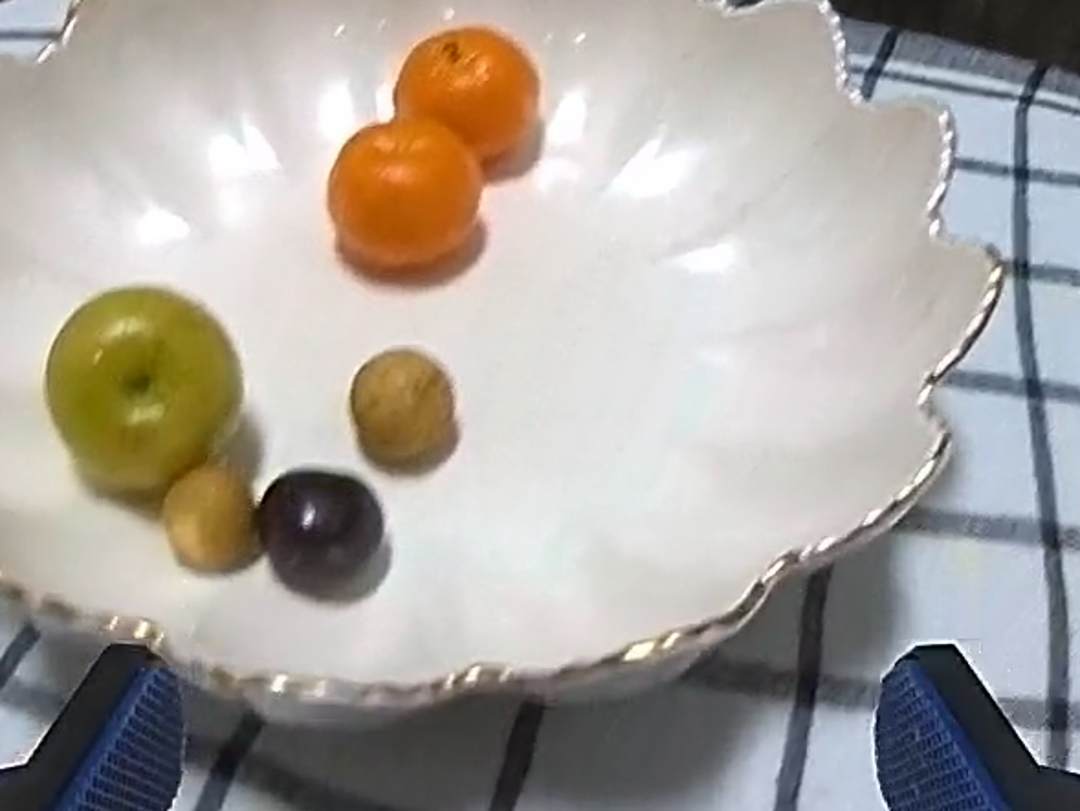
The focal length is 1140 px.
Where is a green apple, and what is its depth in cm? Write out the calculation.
Location: (142, 369)
Endpoints: (96, 295), (186, 468)
Span in the image = √((186 - 96)² + (468 - 295)²) = 195 px
True span ≈ 4.4 cm
Distance from the camera = focal length · true span / span in the image = 1140 · 4.4 / 195 = 25.7 cm
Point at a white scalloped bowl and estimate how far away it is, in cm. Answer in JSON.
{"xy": [701, 329], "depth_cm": 30.9}
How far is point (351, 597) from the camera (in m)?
0.24
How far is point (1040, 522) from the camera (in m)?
0.27
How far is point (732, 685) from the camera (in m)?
0.24
